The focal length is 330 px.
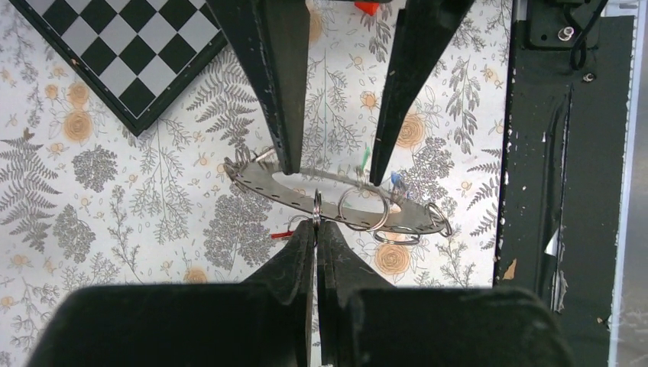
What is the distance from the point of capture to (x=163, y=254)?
0.407 metres

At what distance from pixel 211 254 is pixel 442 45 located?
0.373 m

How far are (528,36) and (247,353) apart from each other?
44.0 centimetres

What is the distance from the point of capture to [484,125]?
1.209 ft

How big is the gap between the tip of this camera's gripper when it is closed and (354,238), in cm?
24.1

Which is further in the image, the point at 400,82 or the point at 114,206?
the point at 114,206

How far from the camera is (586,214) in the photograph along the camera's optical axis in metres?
0.355

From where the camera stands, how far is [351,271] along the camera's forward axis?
87 mm

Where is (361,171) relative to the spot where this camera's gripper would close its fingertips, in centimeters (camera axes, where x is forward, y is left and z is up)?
(23.3, -4.4, 3.7)

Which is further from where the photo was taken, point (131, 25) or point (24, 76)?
point (24, 76)

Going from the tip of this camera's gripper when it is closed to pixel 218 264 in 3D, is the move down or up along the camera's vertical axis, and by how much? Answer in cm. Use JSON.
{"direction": "down", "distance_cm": 7.6}

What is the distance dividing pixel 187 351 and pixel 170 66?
42.3 centimetres

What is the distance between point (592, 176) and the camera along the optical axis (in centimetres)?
35.4

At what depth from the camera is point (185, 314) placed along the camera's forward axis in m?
0.031

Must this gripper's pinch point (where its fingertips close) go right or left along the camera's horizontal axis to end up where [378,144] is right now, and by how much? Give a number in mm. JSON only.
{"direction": "right", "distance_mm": 23}

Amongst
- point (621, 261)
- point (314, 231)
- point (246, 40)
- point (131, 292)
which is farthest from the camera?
point (621, 261)

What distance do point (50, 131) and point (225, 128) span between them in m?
0.237

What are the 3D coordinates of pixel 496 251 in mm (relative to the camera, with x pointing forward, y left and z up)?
(369, -193, -73)

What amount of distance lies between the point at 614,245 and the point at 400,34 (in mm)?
403

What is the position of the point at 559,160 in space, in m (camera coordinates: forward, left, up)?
(0.359, -0.258, 0.029)

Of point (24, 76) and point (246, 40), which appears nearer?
point (246, 40)

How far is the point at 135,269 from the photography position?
41.1 cm

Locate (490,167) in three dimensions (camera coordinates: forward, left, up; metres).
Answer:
(0.368, -0.185, 0.022)

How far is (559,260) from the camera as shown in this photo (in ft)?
1.172

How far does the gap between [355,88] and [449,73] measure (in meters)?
0.108

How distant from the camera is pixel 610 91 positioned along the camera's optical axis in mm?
352

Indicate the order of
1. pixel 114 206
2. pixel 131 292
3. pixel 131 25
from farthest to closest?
pixel 114 206 > pixel 131 25 > pixel 131 292
